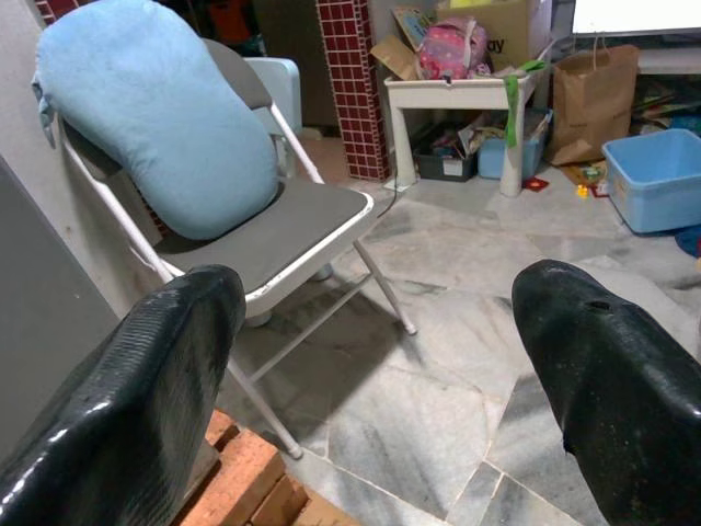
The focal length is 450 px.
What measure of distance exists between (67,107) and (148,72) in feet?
0.511

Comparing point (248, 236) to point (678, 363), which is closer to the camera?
point (678, 363)

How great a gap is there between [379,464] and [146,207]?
2.319 feet

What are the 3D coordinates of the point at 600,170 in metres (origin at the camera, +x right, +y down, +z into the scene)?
(0.907, -0.337, 1.599)

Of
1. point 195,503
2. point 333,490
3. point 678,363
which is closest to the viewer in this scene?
point 678,363

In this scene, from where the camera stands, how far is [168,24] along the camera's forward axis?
866 millimetres

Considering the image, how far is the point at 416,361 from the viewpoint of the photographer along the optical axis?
1.100m

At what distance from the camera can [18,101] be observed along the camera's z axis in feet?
2.663

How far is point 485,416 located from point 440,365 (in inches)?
6.58

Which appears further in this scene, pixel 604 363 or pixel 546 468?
pixel 546 468

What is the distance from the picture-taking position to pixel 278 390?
1099mm

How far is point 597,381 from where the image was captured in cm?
7.1

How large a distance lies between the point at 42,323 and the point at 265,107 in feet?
2.344

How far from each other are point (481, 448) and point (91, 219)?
94.3 centimetres

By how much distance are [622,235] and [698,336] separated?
1.385ft

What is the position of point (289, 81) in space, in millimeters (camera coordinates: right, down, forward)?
(-155, -451, 1099)

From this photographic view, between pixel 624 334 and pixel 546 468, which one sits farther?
pixel 546 468

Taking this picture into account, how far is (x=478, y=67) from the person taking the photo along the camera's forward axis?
56.52 inches

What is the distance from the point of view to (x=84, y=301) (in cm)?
49.4

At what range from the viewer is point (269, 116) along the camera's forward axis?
1.116 m

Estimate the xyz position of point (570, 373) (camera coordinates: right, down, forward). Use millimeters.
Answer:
(39, 20, 79)

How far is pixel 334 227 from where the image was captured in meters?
0.861

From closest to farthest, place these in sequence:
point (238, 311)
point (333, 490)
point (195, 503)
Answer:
1. point (238, 311)
2. point (195, 503)
3. point (333, 490)
